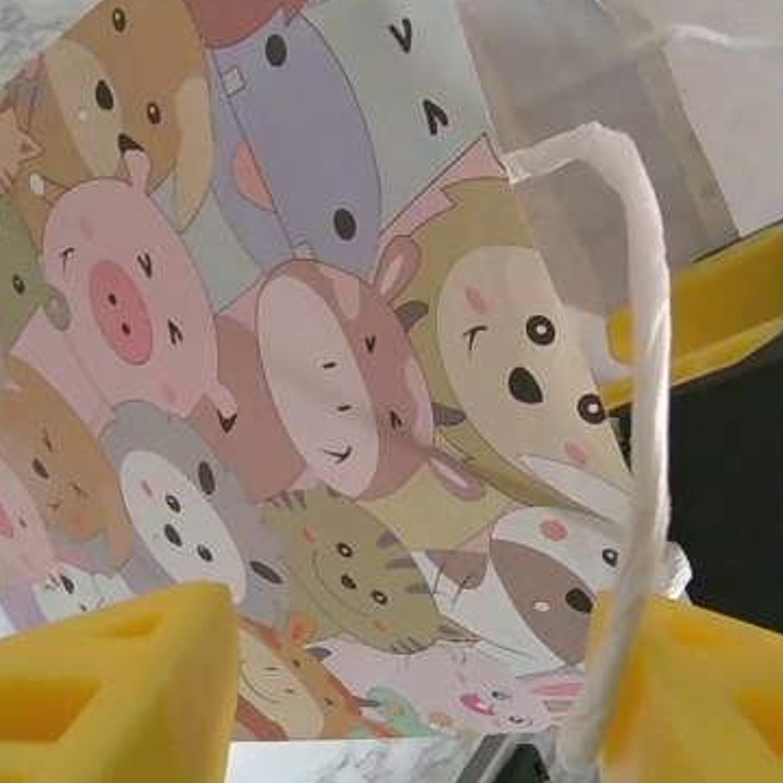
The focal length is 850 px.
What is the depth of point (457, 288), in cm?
15.8
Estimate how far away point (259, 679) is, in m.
0.252
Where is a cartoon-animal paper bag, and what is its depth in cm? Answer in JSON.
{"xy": [205, 312], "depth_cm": 19.6}
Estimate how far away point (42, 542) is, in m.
0.283
